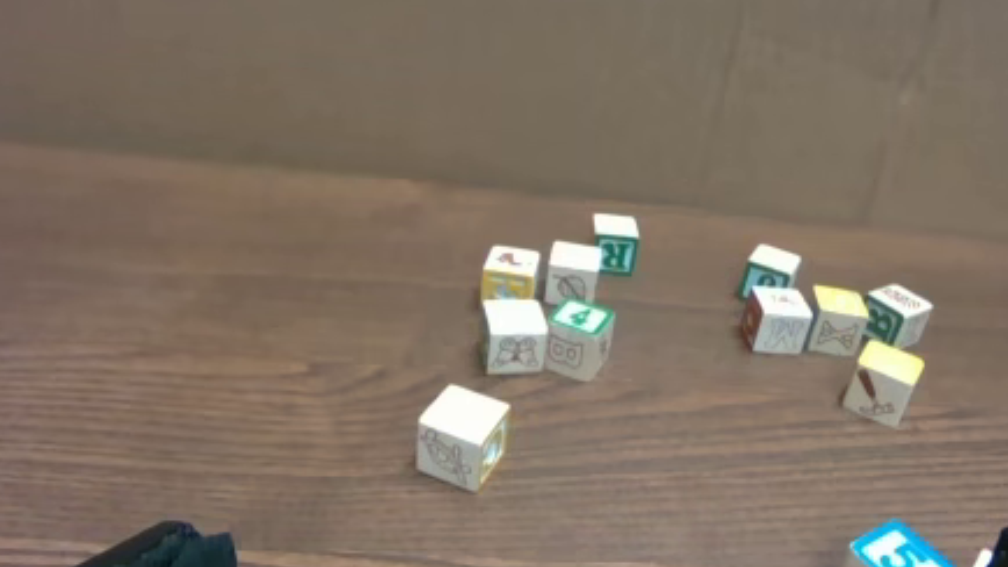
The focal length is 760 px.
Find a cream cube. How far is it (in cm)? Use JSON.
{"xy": [888, 372], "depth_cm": 39.9}
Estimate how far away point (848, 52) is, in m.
0.583
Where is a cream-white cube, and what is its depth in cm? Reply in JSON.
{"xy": [465, 419], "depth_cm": 32.3}
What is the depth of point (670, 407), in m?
0.397
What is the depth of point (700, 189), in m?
0.635
